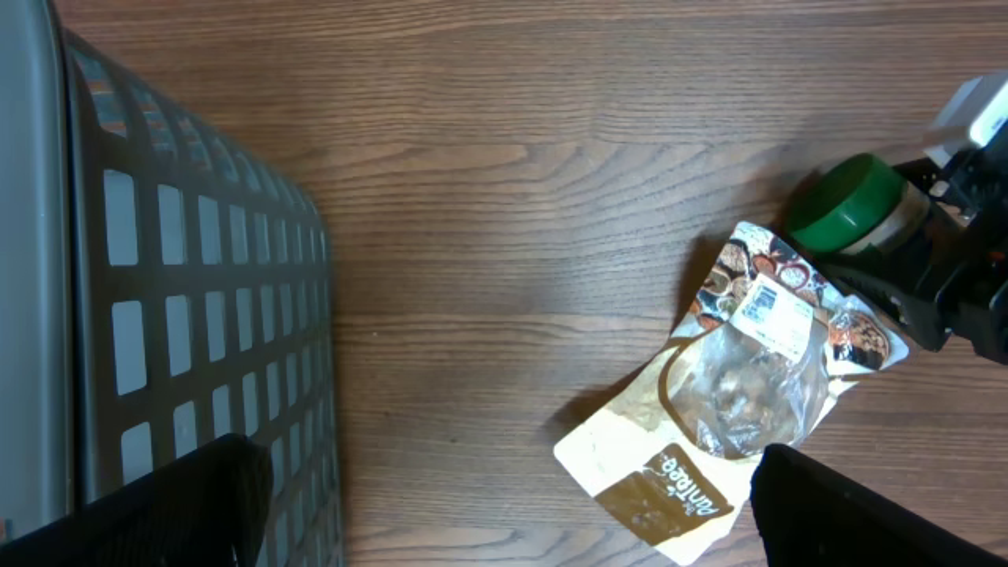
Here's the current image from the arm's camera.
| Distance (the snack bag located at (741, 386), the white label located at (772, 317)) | 2.0 in |
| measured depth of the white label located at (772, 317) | 12.6 in |
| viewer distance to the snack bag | 13.2 in |
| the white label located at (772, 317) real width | 1.9 in |
